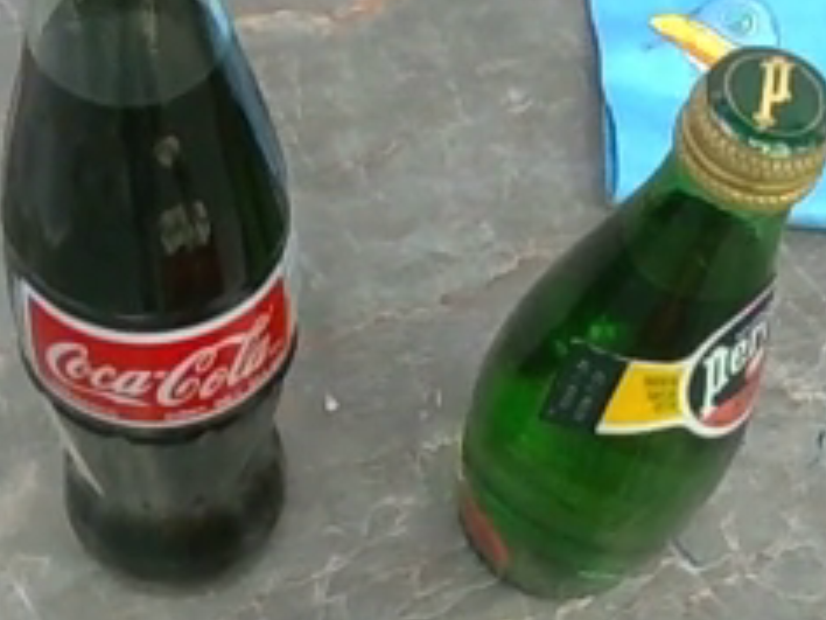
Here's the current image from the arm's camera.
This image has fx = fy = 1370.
> Planning a pinch grasp: is the green bottle at (621,376) narrower than the 130 mm finger gap?
Options: No | Yes
Yes
> Between the green bottle at (621,376) and the Coca-Cola bottle at (145,208), which is further from where the shot was taken?
Options: the green bottle | the Coca-Cola bottle
the green bottle
